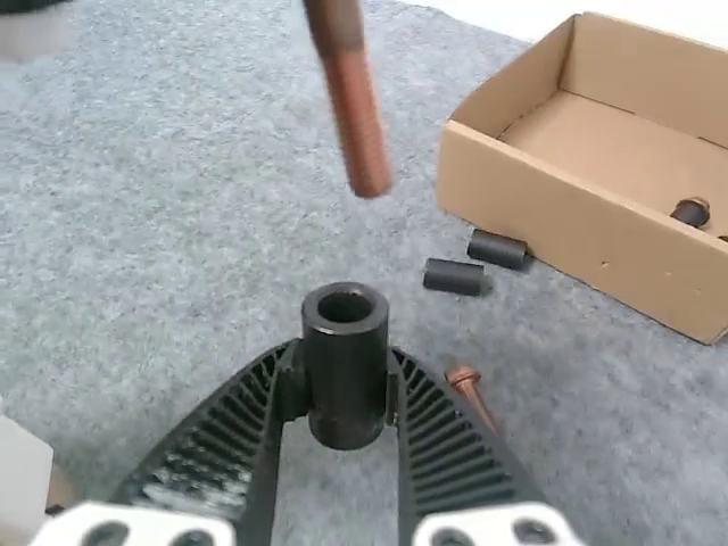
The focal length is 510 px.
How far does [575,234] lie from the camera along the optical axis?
0.968ft

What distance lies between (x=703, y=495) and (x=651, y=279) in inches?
4.28

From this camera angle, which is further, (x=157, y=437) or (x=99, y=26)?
(x=99, y=26)

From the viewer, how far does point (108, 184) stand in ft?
1.242

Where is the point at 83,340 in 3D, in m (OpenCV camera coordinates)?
(-0.168, 0.039, 0.297)

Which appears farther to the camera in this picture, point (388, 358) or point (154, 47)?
point (154, 47)

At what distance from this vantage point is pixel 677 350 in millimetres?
285

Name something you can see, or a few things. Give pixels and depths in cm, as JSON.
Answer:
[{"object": "sleeve", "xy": [344, 336], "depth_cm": 10.8}]

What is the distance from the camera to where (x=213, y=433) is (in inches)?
3.65

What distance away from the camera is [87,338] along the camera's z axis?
0.975ft

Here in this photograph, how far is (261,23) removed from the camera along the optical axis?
0.527 metres

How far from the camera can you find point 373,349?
0.113m

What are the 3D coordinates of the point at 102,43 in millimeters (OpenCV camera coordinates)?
(-269, -227, 508)

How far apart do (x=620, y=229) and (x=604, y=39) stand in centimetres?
20.3

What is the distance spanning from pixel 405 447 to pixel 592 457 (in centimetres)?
19.4

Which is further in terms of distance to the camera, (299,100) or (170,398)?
(299,100)

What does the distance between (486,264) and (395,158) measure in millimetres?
118

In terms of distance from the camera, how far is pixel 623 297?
0.988ft
